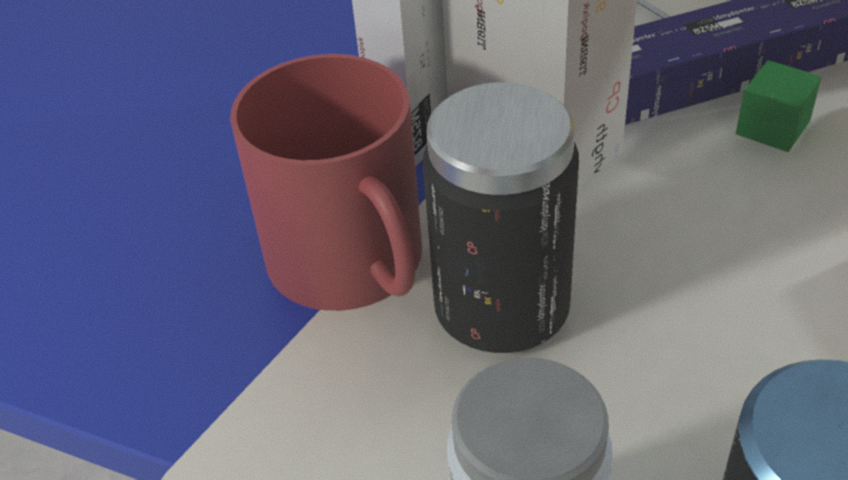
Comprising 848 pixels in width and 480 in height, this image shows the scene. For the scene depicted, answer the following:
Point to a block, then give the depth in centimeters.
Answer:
(777, 105), 61.7 centimeters

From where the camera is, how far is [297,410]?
0.52m

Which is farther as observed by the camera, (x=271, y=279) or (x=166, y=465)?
(x=271, y=279)

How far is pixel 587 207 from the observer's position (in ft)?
2.00

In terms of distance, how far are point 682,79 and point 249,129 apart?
0.925 ft

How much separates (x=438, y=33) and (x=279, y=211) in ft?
0.53

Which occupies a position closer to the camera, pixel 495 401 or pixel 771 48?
pixel 495 401

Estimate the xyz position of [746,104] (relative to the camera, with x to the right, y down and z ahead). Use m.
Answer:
(0.198, -0.083, 0.630)

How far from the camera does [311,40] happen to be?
754mm

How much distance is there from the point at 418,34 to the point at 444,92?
6.0cm

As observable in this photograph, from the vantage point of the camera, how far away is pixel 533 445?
1.209 ft

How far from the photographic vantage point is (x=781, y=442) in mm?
360

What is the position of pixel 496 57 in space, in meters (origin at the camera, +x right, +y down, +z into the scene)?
(0.041, -0.103, 0.580)

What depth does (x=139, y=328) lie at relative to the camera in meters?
0.56

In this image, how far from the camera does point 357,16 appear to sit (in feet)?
1.93

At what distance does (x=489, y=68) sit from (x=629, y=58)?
0.265ft

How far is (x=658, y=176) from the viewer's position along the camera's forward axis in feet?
2.05

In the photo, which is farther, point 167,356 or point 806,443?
point 167,356
